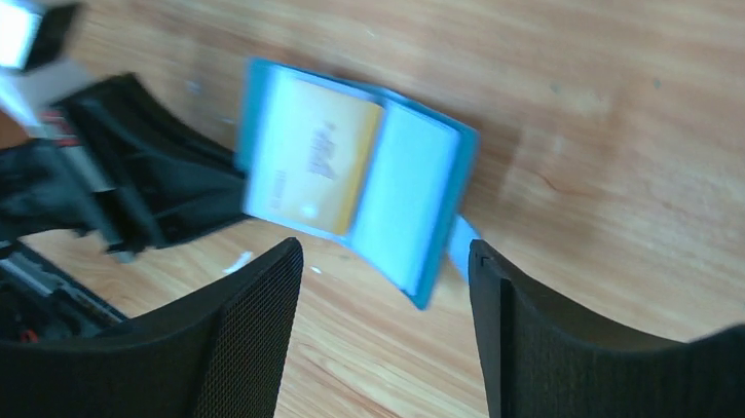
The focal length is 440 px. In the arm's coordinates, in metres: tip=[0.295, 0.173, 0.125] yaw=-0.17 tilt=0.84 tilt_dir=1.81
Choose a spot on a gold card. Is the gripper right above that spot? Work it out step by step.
Gold card: pixel (324, 122)
Spot straight below the gripper: (454, 216)
Error right in the picture ~ -0.080 m
Error up in the picture ~ 0.047 m
Picture right, in the arm's axes = (cos(yaw), sin(yaw)) = (cos(-0.17), sin(-0.17)) = (0.986, -0.169)
Picture up, in the arm's axes = (-sin(yaw), cos(yaw)) = (0.169, 0.986)
Move = error right * picture right + error up * picture up = -0.080 * (0.986, -0.169) + 0.047 * (0.169, 0.986) = (-0.071, 0.060) m
Goal = tip + move = (0.295, 0.173) + (-0.071, 0.060) = (0.224, 0.233) m
Distance to move = sqrt((-0.071)**2 + 0.060**2) = 0.093 m
Lined up (within 0.02 m)? 0.093 >= 0.02, so no
